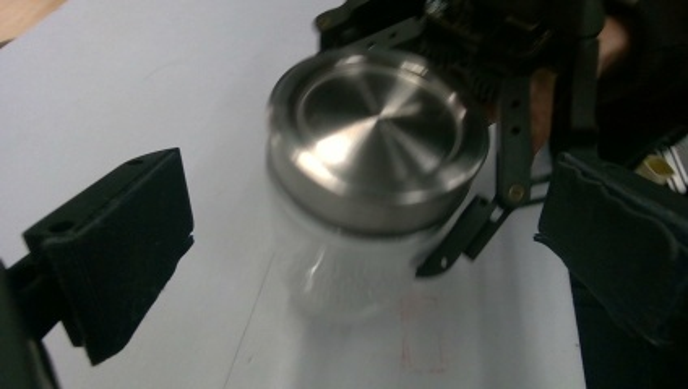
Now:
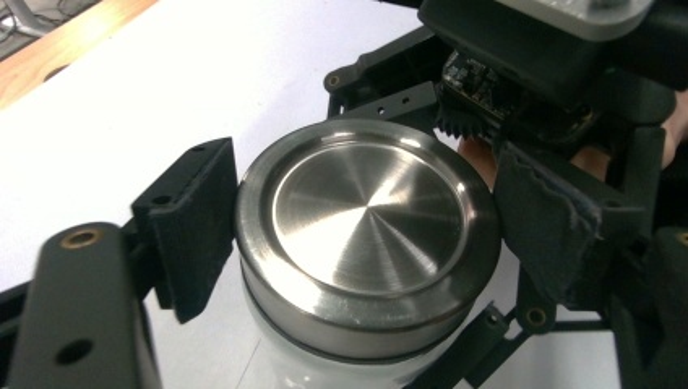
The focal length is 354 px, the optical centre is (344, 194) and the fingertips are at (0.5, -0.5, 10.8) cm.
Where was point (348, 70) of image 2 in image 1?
[336, 12]
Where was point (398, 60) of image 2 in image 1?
[381, 1]
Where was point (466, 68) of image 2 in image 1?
[446, 2]
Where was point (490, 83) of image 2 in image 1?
[467, 13]
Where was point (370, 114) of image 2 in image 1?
[363, 48]
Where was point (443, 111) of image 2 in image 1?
[426, 42]
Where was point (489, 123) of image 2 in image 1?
[466, 49]
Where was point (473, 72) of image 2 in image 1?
[452, 4]
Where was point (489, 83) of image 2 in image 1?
[466, 13]
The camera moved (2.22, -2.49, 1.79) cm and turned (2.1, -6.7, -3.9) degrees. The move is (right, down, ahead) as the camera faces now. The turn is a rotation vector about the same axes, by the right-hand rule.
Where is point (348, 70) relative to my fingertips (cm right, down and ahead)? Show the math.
Same point in image 1: (336, 12)
Lens distortion: small
Without the rotation = (336, 12) rotated by (-2.1, 6.7, 3.9) degrees = (389, 28)
Parallax in y = 28 − 70 = -42 px
Pixels from centre = 28 − 194 = -166 px
Depth = (focal length × move down − pixels from centre × move ahead) / parallax = (354 × (-2.49) − (-166) × 1.79) / (-42) = (-881.46 − (-297.14)) / (-42) = -584.32 / (-42) = 13.9 cm
Right of the camera = (x − centre x) × depth / focal length = (348 − 344) × 13.9 / 354 = 0.2 cm
Down from the camera = (y − centre y) × depth / focal length = (70 − 194) × 13.9 / 354 = -4.9 cm
From the fingertips = (right, down, depth) − fingertips = (0.2, -4.9, 13.9) − (0.5, -0.5, 10.8) = (-0.3, -4.4, 3.1) cm
Between the fingers? no
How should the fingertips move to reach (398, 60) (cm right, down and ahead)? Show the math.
Same point in image 1: (381, 1)
Lens distortion: small
Without the rotation = (381, 1) rotated by (-2.1, 6.7, 3.9) degrees = (435, 18)
Parallax in y = 18 − 60 = -42 px
Pixels from centre = 18 − 194 = -176 px
Depth = (focal length × move down − pixels from centre × move ahead) / parallax = (354 × (-2.49) − (-176) × 1.79) / (-42) = (-881.46 − (-315.04)) / (-42) = -566.42 / (-42) = 13.5 cm
Right of the camera = (x − centre x) × depth / focal length = (398 − 344) × 13.5 / 354 = 2.1 cm
Down from the camera = (y − centre y) × depth / focal length = (60 − 194) × 13.5 / 354 = -5.1 cm
From the fingertips = (right, down, depth) − fingertips = (2.1, -5.1, 13.5) − (0.5, -0.5, 10.8) = (1.6, -4.6, 2.7) cm
Between the fingers? no
